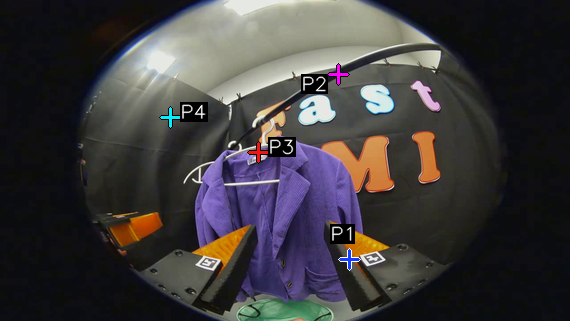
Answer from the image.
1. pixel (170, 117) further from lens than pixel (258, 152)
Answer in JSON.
{"estimate": true}
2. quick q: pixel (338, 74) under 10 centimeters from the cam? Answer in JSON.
{"estimate": false}
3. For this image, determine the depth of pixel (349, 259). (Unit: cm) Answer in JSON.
{"estimate_cm": 6.8}
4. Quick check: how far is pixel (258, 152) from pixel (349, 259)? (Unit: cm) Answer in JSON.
{"estimate_cm": 35.5}
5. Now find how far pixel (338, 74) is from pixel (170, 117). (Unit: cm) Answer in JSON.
{"estimate_cm": 96.9}
